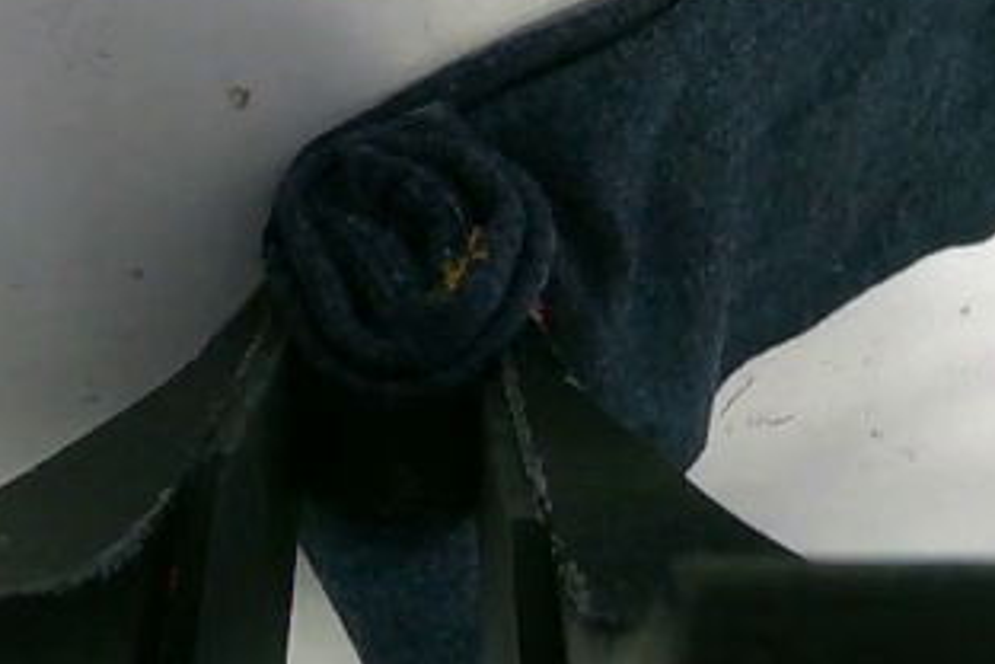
Compared with the navy sock at (830, 110), which side edge of the frame is the tight roll farther from, left or right? -> right
If the navy sock at (830, 110) shifted slightly right in the frame, would the horizontal distance between the navy sock at (830, 110) and the tight roll shrink? -> no
A scanner reads this picture one horizontal line at a time, beginning with the top line. Which of the navy sock at (830, 110) or the tight roll does it reach first? -> the navy sock
If the picture loses rows of pixels from its top, does the tight roll outlast the navy sock at (830, 110)? -> yes
